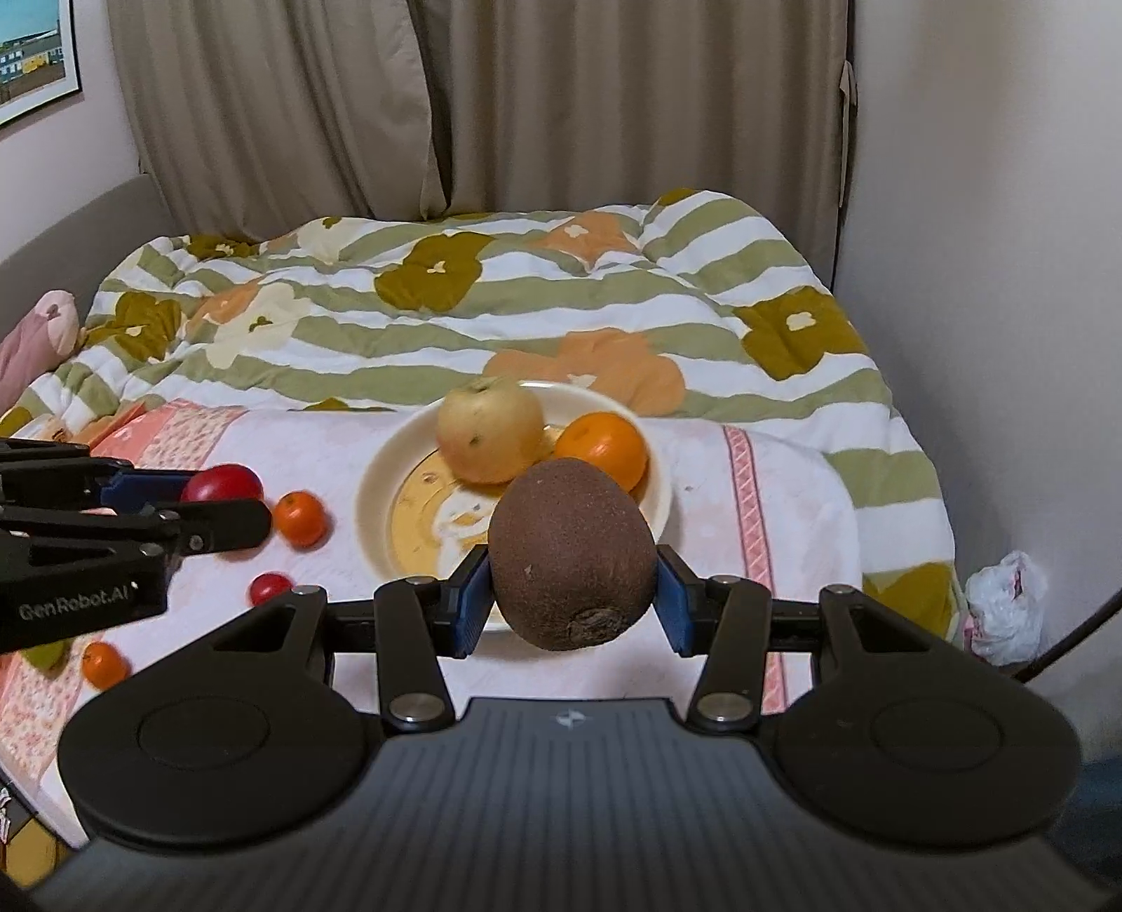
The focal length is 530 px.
How wide do my fingers need to spread to hold the kiwi at (574, 558)? Round it. Tell me briefly.
=> Somewhere near 0.04m.
how far is the plate at (418, 520) from the kiwi at (574, 558) in real life
Round it. Tell me briefly.
=> The distance is about 0.24m.
Which is farther away in this picture, the kiwi at (574, 558) or the plate? Tell me briefly.
=> Looks like the plate.
